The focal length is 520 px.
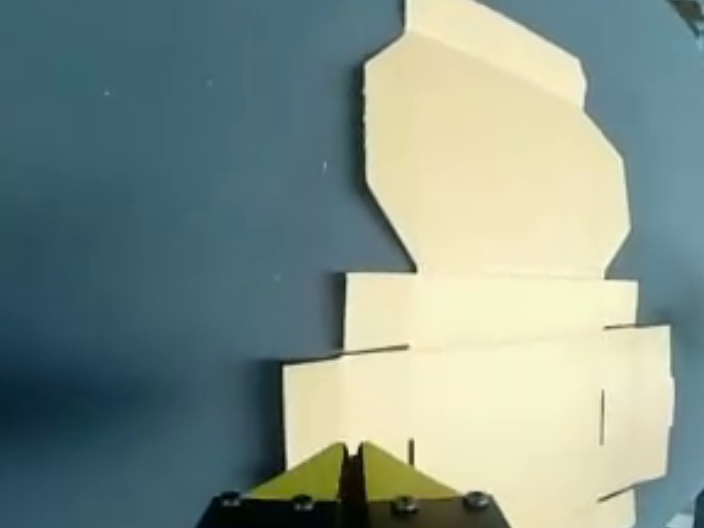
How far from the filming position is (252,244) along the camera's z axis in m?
0.215

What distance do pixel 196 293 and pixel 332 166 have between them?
8.9cm

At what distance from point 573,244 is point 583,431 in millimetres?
139

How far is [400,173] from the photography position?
0.263 m

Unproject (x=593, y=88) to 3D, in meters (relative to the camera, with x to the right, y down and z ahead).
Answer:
(0.210, -0.153, 0.394)

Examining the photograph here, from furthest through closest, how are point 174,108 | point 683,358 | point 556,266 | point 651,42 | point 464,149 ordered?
point 651,42 → point 683,358 → point 556,266 → point 464,149 → point 174,108

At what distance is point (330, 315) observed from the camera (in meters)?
0.232

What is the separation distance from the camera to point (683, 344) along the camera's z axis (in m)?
0.461

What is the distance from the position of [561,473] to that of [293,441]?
0.217 metres

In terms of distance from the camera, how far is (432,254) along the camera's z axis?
0.884ft

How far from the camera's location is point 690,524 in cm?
101.9

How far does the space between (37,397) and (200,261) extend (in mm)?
86

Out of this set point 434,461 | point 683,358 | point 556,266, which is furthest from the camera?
point 683,358

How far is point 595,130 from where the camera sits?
0.385 metres

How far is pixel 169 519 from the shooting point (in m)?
0.182

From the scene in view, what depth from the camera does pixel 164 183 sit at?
196 millimetres

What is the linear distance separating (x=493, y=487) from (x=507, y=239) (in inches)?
6.02

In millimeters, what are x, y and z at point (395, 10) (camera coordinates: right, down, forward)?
(26, -148, 274)

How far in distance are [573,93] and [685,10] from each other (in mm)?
1800

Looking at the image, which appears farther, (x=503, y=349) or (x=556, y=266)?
(x=556, y=266)

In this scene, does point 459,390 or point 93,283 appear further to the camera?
point 459,390

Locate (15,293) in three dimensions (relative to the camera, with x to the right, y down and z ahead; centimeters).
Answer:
(-12.4, 1.1, 16.0)

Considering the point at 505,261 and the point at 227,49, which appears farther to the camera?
the point at 505,261
